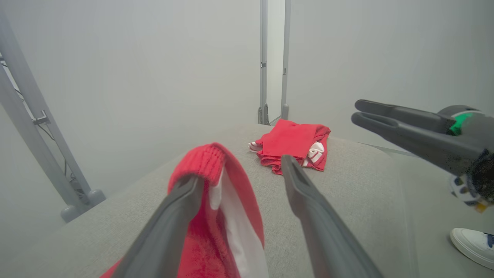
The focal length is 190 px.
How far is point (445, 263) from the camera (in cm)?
52.8
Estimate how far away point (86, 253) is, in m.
0.25
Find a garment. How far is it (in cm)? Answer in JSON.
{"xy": [297, 140], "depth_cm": 43.4}
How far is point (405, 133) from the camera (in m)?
0.13
